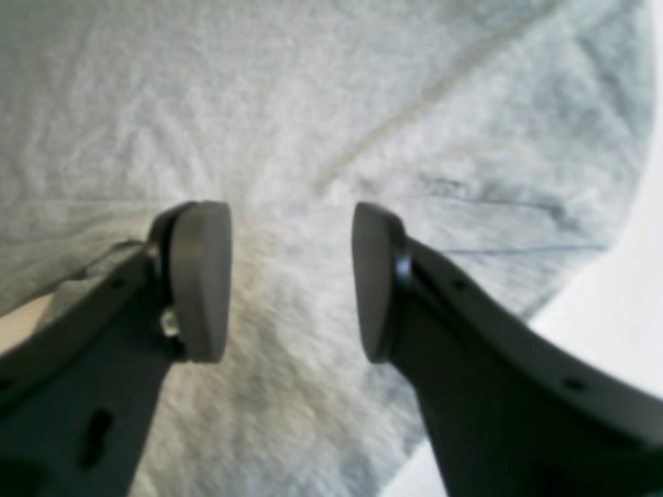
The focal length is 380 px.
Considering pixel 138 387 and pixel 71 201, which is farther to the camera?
pixel 71 201

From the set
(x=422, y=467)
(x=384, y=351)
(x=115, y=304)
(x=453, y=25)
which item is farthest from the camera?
(x=453, y=25)

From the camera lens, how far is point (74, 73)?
0.929ft

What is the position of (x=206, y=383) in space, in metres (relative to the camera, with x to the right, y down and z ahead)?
(-0.060, 0.064, 0.175)

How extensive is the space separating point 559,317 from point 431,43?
0.159m

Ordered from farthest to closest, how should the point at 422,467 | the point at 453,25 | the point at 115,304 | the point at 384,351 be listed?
the point at 453,25 → the point at 422,467 → the point at 384,351 → the point at 115,304

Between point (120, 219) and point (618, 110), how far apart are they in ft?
0.845

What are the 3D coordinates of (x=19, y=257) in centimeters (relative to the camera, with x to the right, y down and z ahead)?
(-20.4, 0.6, 22.6)

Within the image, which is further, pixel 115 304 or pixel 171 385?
pixel 171 385

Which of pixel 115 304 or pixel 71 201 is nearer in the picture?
pixel 115 304

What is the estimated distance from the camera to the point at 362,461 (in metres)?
0.154

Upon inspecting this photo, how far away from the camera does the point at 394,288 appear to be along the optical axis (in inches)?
3.37

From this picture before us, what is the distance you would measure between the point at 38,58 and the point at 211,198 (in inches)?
9.68

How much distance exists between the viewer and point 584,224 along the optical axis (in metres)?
0.167

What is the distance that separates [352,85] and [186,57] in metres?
0.129

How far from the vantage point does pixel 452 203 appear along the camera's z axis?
0.592ft

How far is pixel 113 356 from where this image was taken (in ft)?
0.219

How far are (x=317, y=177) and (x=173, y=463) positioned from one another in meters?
0.155

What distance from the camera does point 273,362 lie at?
0.569 feet

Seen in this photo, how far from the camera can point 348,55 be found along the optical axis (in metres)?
0.231

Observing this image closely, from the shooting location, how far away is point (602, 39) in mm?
197

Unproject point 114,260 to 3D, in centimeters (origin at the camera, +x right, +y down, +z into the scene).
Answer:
(-12.2, 0.7, 20.0)

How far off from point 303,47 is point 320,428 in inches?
8.66
